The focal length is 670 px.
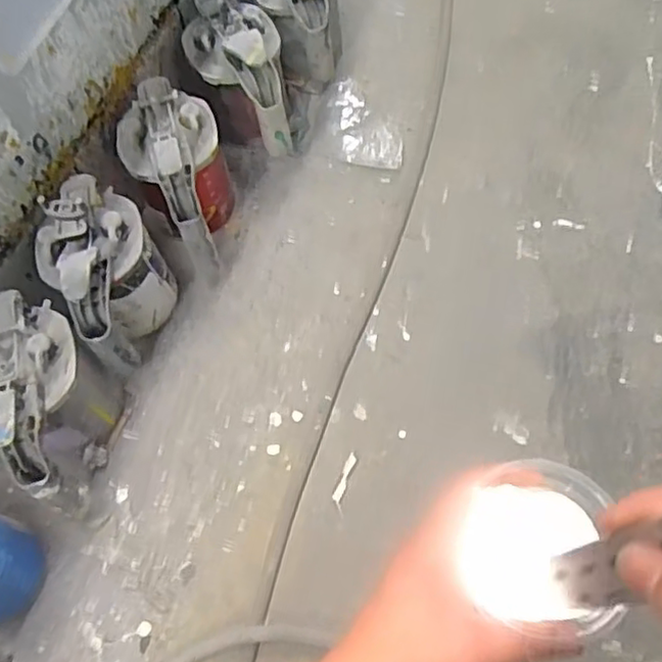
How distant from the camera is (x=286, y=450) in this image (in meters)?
0.711

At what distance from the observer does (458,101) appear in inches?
35.19

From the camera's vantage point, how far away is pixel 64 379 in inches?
24.79

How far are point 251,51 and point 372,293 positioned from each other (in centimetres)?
29.8

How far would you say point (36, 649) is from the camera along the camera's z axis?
65.1 cm

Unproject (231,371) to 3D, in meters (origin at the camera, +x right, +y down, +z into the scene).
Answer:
(-0.112, 0.045, 0.754)

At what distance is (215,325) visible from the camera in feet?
2.582

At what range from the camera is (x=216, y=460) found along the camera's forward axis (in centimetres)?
71.4

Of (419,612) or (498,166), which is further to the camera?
(498,166)

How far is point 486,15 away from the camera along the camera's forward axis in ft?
3.142

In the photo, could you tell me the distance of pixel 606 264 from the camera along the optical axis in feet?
2.547

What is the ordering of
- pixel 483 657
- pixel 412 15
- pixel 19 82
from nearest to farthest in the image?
pixel 483 657
pixel 19 82
pixel 412 15

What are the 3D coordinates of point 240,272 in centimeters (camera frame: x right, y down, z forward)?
(-11.0, -7.1, 81.6)

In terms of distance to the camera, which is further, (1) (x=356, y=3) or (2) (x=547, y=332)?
(1) (x=356, y=3)

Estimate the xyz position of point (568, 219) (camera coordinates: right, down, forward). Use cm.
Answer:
(28.6, -13.5, 80.6)

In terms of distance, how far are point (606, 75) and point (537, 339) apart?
413 millimetres

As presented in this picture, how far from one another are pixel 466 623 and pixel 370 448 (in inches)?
14.43

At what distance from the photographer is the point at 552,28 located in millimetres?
940

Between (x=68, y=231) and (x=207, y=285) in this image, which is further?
(x=207, y=285)

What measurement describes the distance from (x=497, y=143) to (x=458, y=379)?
12.90 inches

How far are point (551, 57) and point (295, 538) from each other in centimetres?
71.7

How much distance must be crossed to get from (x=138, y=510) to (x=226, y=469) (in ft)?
0.324

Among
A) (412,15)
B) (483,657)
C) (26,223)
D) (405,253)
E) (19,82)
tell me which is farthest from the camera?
(412,15)
